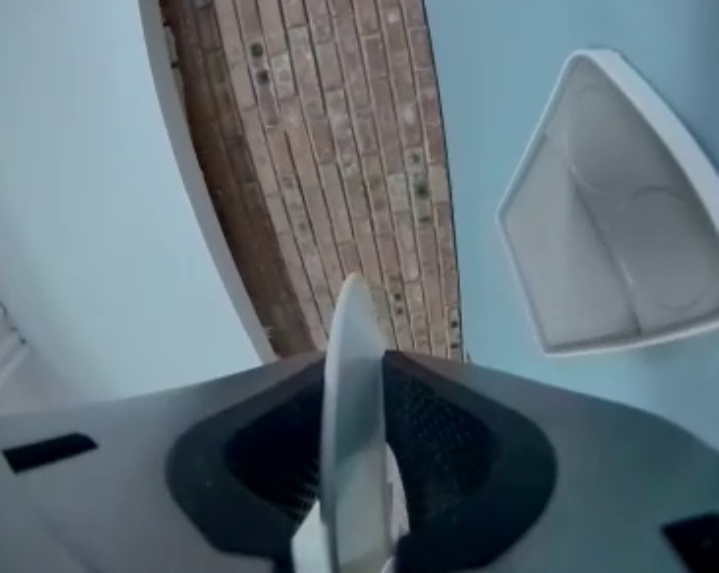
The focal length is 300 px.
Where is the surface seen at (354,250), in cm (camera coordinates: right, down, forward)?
(-1.5, -11.1, 92.0)

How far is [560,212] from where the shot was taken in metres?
0.28

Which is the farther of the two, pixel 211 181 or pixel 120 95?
pixel 211 181

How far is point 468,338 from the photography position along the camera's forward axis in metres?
1.02

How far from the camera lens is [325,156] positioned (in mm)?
755

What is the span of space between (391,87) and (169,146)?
59.0 centimetres

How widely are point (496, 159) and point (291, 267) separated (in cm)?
70.1

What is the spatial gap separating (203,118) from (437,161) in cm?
68.1

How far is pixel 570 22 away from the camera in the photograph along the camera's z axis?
172 mm

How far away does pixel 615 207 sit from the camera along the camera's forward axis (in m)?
0.19

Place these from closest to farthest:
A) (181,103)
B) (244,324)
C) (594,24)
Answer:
(594,24), (181,103), (244,324)

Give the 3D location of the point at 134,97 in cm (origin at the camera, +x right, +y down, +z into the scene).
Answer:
(-56.9, -43.3, 53.3)

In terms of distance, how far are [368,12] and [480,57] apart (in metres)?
0.39

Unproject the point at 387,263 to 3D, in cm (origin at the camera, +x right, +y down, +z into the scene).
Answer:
(9.1, -7.0, 94.6)

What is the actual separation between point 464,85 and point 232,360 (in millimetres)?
1059

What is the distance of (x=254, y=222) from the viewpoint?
87.1 centimetres

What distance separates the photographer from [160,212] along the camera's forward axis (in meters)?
0.71

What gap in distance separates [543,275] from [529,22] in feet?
1.05

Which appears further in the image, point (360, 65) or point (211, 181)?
point (211, 181)

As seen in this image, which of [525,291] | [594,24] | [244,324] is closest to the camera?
[594,24]

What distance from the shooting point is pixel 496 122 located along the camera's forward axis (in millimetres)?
406

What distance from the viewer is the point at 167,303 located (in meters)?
0.88
